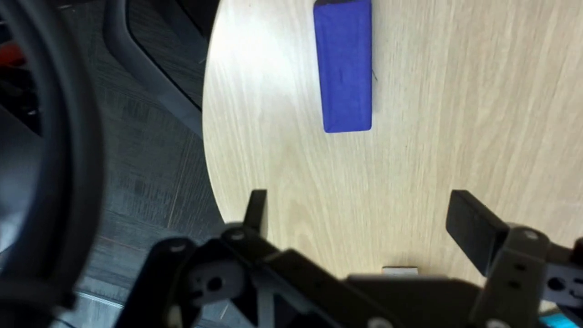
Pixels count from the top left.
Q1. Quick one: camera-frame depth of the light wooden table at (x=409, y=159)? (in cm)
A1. 39.6

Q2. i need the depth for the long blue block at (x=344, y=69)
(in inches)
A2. 12.5

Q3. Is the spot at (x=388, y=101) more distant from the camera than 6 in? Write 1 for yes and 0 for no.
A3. 1

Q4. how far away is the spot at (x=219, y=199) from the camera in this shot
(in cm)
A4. 44.5

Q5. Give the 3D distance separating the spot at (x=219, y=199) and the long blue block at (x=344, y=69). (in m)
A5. 0.238

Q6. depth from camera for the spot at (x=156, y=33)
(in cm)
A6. 106.7

